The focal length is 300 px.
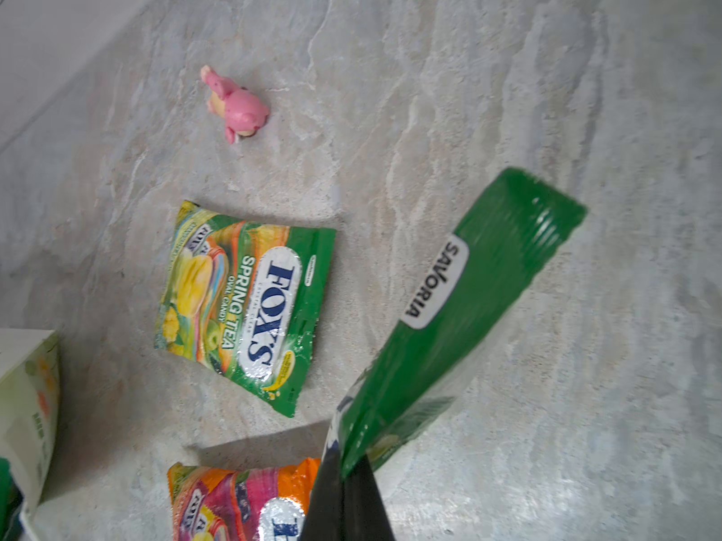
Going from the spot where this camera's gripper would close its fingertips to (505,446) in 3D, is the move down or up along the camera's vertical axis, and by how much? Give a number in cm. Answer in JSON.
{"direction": "down", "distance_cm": 5.1}

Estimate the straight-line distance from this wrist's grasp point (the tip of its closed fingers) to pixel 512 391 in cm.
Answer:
14.8

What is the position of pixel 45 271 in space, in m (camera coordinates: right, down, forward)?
(-0.411, 0.001, 0.377)

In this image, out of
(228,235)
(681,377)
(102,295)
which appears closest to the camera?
(681,377)

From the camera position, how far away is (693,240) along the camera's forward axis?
7.20 inches

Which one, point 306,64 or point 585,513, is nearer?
point 585,513

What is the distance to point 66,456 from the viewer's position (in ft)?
1.055

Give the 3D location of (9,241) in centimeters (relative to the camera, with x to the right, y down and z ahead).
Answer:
(-50.1, -3.8, 41.3)

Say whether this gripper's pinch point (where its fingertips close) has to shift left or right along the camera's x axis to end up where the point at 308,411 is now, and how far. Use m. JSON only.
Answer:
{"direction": "left", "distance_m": 0.040}

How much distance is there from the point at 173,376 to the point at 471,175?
1.039ft

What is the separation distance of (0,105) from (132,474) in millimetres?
489

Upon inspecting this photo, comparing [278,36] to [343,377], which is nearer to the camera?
[343,377]

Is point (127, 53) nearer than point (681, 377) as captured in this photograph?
No

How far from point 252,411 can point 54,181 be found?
0.412 m

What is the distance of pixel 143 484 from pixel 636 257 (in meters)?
0.442

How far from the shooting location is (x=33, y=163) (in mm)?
416

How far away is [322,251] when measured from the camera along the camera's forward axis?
0.773 ft

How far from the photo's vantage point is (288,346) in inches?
9.07

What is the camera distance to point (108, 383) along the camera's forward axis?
314 mm

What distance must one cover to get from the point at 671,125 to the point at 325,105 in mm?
237

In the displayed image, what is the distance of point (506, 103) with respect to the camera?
0.224m

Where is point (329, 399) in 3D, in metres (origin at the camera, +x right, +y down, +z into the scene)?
(-0.026, 0.097, 0.237)

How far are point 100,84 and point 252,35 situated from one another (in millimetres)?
238

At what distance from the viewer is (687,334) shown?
0.580 feet

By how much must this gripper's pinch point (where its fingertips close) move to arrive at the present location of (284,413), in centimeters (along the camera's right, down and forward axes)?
(-5.7, 5.1, 13.9)

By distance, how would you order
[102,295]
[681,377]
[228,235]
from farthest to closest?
1. [102,295]
2. [228,235]
3. [681,377]

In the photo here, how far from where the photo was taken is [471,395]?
0.205m
